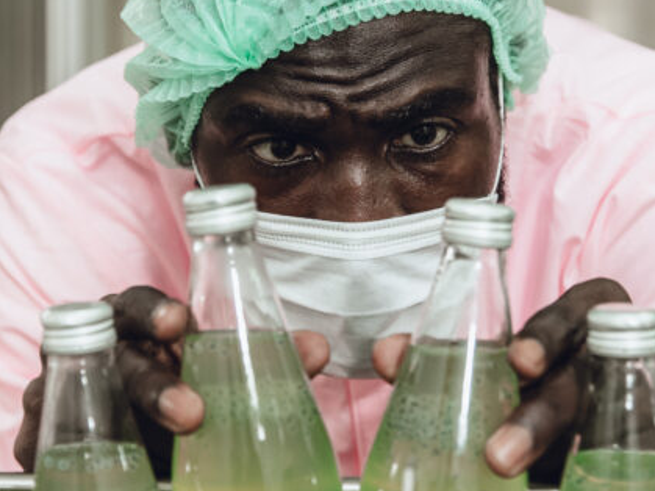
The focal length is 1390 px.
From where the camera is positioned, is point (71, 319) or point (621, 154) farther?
point (621, 154)

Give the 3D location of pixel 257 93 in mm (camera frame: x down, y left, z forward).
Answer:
(-120, 55, 1087)

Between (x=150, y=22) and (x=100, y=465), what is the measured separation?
471 millimetres

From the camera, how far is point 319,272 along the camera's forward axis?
1092mm

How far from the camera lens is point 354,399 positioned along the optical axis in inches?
52.8

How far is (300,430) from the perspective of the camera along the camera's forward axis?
0.84 m

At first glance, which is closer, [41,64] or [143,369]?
[143,369]

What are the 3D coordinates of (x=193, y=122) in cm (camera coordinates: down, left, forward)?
(-10, 11, 118)

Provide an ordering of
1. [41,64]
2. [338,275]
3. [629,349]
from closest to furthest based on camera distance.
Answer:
[629,349] → [338,275] → [41,64]

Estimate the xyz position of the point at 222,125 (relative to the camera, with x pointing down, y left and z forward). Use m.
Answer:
(-0.10, 0.08, 1.12)

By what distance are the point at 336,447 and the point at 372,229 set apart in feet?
1.14

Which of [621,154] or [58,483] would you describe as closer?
[58,483]

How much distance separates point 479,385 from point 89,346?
22cm

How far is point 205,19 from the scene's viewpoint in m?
1.08

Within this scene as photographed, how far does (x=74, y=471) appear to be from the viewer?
0.78 m

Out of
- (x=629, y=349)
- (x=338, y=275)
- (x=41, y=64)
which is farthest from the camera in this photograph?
(x=41, y=64)

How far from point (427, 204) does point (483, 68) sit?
0.48ft

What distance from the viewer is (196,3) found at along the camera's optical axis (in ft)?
3.53

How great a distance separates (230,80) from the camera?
1108mm

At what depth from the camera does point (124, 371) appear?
0.82m

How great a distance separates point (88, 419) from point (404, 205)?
40 cm

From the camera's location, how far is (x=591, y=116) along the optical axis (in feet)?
4.58

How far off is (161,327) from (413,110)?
356 mm
